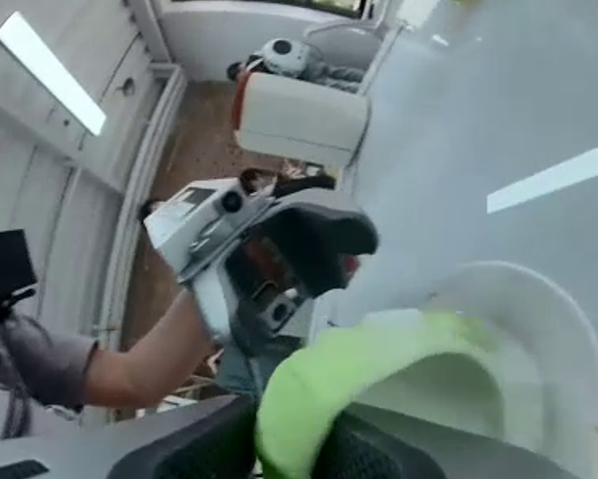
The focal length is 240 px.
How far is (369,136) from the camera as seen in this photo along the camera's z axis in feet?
1.228

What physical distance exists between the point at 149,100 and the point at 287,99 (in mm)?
3684

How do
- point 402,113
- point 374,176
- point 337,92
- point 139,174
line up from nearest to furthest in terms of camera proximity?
point 402,113
point 374,176
point 337,92
point 139,174

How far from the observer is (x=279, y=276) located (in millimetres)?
206

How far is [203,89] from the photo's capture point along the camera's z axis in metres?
3.256

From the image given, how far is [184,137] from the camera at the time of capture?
304.8 centimetres

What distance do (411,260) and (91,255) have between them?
3.198m

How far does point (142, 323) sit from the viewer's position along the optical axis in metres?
2.483

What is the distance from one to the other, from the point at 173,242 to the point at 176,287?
112.37 inches

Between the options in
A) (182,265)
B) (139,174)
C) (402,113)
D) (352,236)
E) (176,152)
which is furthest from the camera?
(176,152)

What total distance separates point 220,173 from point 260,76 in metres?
2.840

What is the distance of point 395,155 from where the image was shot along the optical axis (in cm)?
26.9

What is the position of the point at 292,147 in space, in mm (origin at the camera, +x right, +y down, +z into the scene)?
(-10, -164, 430)

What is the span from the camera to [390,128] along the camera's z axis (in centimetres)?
29.5

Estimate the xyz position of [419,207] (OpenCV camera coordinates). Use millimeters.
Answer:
(103, -29, 201)

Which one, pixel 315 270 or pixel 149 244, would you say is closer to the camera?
pixel 315 270

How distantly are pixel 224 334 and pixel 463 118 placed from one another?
0.222 metres

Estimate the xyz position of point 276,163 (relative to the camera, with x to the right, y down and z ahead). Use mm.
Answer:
(-280, -979, 3117)

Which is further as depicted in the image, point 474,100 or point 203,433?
point 474,100

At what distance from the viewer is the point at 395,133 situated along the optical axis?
27.8cm

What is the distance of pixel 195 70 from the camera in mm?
3081

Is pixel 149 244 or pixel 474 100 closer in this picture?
pixel 474 100

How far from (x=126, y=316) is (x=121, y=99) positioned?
8.657ft
